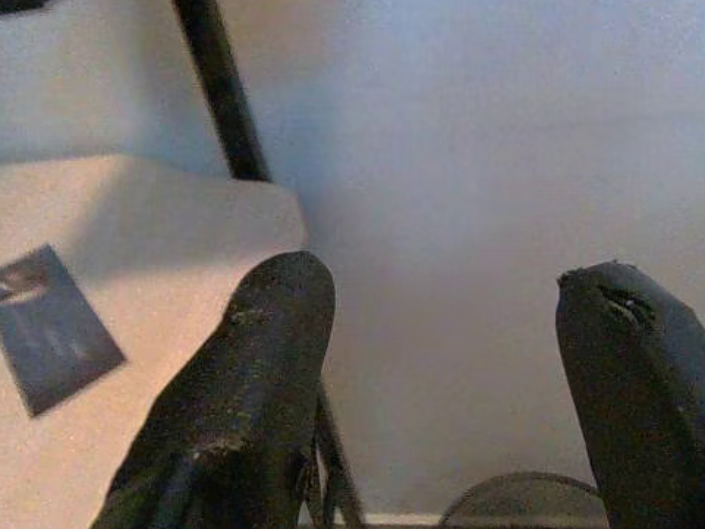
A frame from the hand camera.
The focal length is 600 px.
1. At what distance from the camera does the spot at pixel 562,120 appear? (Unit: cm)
43.4 centimetres or so.
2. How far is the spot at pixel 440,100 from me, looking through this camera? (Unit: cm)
Depth: 43.8 centimetres.
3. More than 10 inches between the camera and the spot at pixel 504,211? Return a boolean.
True
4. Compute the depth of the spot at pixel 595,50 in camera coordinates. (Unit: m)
The camera is 0.396 metres from the spot at pixel 595,50.
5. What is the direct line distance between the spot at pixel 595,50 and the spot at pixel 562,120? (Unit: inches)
Somewhere around 2.2 inches.
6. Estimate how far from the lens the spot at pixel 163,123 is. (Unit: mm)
465 millimetres from the camera.
